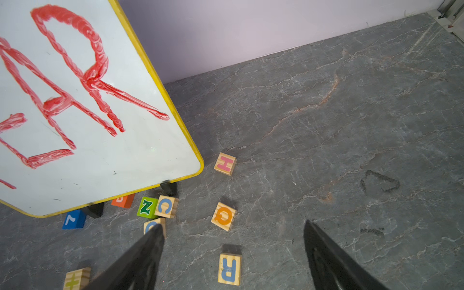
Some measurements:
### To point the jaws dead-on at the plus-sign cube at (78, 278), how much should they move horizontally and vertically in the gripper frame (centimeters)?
24 left / 20 down

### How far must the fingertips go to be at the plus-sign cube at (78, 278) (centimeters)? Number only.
32

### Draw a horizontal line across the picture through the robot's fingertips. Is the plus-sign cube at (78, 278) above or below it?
below

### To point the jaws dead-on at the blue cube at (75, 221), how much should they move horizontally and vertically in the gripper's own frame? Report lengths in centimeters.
28 left / 16 down

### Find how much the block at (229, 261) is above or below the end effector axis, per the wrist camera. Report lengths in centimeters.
15 down

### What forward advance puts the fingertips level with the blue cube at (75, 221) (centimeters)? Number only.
13

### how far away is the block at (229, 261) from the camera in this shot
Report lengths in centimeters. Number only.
22

